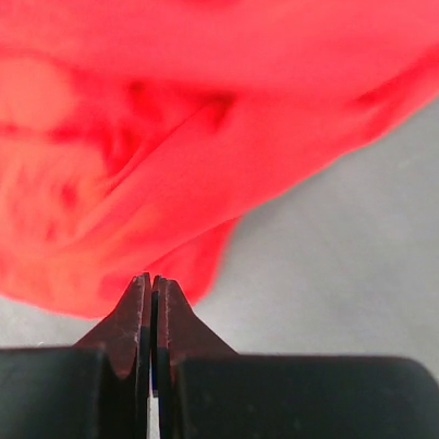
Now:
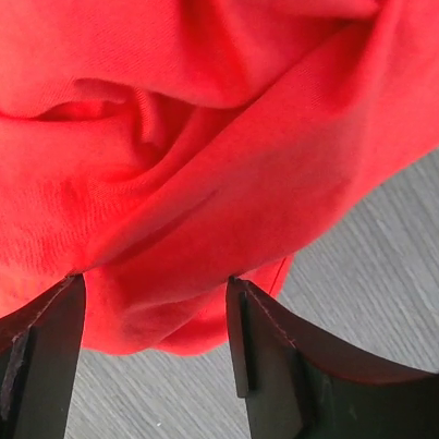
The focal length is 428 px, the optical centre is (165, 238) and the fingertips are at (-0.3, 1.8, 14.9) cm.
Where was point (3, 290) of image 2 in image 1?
[15, 272]
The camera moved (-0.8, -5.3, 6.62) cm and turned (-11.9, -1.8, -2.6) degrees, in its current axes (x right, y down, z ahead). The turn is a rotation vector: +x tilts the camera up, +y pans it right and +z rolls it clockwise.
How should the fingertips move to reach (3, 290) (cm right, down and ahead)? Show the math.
In image 1: (15, 272)
Lens distortion: small
Corrected for the turn = (15, 272) rotated by (11.9, 1.8, 2.6) degrees = (30, 176)
Parallax in y = 176 - 290 = -114 px
Pixels from centre = 176 - 238 = -62 px
Depth = (focal length * move down - pixels from centre * move ahead) / parallax = (428 * (-5.3) - (-62) * 6.62) / (-114) = (-2268.4 - (-410.44)) / (-114) = -1857.96 / (-114) = 16.3 cm
Right of the camera = (x - centre x) * depth / focal length = (3 - 165) * 16.3 / 428 = -6.2 cm
Down from the camera = (y - centre y) * depth / focal length = (290 - 238) * 16.3 / 428 = 2.0 cm
From the fingertips = (right, down, depth) - fingertips = (-6.2, 2.0, 16.3) - (-0.3, 1.8, 14.9) = (-5.9, 0.2, 1.4) cm
Between the fingers? no
